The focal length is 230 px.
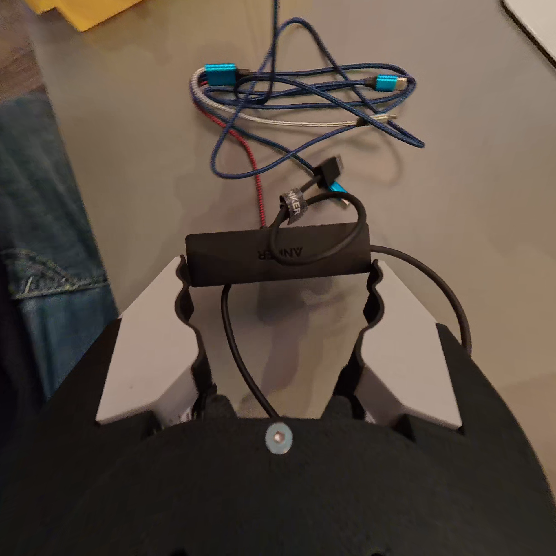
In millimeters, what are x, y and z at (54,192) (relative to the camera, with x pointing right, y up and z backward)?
(-238, 91, -248)

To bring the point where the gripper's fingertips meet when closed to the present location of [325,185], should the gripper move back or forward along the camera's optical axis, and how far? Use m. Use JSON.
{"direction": "forward", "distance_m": 0.029}

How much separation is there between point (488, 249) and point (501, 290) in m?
0.031

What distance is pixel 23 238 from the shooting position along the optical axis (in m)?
0.229

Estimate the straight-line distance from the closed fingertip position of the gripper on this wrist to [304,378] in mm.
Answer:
98

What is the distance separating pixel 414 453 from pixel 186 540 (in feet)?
0.145

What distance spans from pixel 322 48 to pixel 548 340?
29.3 cm

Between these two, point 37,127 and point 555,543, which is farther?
point 37,127

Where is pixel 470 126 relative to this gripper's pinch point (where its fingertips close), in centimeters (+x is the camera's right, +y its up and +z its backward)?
(15.4, 10.7, -3.5)

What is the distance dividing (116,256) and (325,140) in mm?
211

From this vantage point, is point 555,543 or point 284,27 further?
point 284,27

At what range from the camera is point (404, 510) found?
0.133ft

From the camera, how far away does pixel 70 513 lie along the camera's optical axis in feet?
0.134

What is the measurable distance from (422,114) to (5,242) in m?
0.394

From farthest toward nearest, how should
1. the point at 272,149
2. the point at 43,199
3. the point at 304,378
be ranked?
the point at 43,199 > the point at 272,149 > the point at 304,378

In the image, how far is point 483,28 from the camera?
0.642ft

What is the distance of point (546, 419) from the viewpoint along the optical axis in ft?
0.514

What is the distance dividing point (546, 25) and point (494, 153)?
11.3 cm

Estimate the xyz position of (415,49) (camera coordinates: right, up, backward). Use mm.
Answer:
(119, 196, -201)

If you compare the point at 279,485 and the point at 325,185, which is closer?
the point at 279,485

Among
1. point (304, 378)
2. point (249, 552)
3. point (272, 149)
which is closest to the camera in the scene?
point (249, 552)

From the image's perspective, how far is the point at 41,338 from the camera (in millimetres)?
219

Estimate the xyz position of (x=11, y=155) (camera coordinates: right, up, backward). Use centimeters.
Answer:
(-27.8, 12.8, -24.3)

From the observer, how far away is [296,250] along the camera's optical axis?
13.8 centimetres

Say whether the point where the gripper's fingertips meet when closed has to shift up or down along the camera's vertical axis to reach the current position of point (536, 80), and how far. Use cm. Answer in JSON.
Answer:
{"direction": "up", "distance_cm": 14.2}

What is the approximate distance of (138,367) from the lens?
6.8 cm

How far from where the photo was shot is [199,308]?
0.196m
